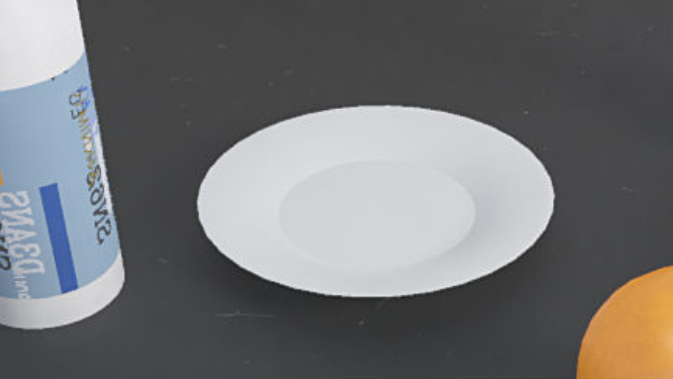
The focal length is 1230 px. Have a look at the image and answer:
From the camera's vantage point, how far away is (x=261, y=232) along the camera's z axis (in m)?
0.55

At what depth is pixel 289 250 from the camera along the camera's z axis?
537 millimetres

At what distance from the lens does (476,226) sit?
0.55 metres

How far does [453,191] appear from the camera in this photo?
0.58m

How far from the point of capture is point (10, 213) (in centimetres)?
48.1

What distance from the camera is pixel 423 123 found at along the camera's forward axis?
0.62 meters

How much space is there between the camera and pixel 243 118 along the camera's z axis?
655 mm

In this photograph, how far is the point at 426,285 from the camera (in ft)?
1.64

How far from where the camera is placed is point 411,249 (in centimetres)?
54.1
